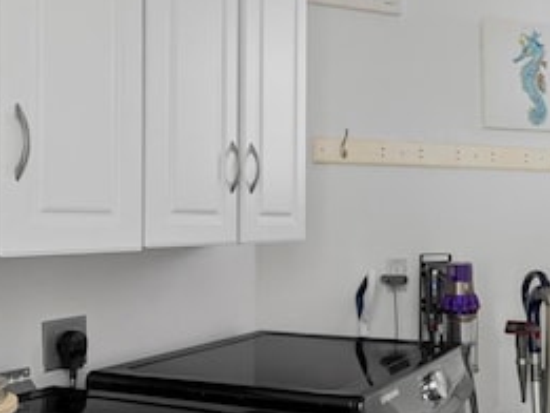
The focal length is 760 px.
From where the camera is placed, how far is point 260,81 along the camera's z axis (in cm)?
208

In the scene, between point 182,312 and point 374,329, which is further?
point 374,329

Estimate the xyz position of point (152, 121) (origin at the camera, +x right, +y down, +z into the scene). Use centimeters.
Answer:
(-25, -18, 169)

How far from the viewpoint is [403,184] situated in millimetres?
2900

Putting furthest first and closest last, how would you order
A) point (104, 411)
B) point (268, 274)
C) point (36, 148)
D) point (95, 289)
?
point (268, 274)
point (95, 289)
point (104, 411)
point (36, 148)

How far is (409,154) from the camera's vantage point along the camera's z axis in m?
2.89

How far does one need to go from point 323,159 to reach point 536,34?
1094mm

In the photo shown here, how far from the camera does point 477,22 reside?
3.01m

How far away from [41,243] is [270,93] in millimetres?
911

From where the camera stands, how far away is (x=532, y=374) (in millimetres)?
2789

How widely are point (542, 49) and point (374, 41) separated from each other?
76 cm

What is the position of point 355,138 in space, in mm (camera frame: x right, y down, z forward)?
(304, -256, 2836)

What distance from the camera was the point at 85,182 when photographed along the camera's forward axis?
150 centimetres

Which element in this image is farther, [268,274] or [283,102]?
[268,274]

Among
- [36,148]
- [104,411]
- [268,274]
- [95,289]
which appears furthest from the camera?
[268,274]

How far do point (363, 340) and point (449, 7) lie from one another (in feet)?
4.80

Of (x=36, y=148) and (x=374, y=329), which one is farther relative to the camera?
(x=374, y=329)

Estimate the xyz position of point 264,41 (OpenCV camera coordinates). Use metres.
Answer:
(-0.02, -0.44, 2.09)

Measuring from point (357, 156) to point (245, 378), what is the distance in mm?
1201

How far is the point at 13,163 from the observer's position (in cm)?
134

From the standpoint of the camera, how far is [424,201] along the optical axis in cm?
292

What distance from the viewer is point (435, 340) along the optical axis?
107 inches

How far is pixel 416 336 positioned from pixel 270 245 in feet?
2.21
